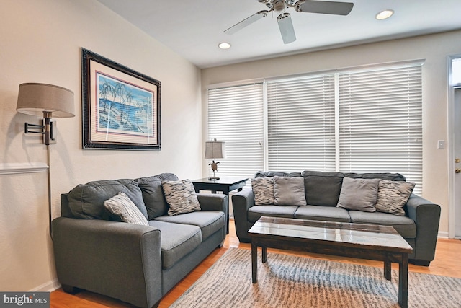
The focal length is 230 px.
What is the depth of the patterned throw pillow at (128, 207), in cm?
196.7
